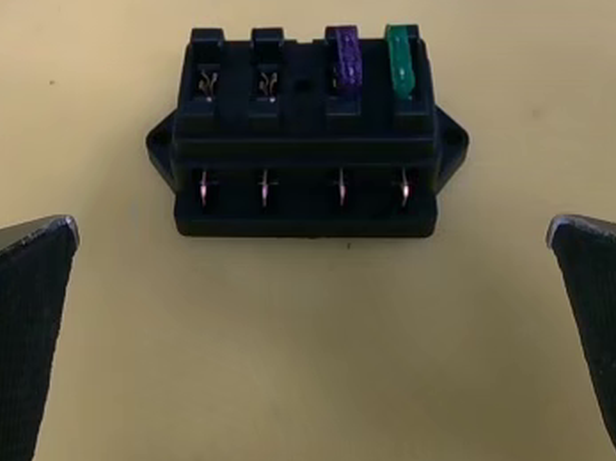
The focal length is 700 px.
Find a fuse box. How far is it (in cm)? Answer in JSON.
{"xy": [308, 133], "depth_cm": 14.9}
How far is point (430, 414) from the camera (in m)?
0.126
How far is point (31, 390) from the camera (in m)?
0.085
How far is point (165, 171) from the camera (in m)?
0.168
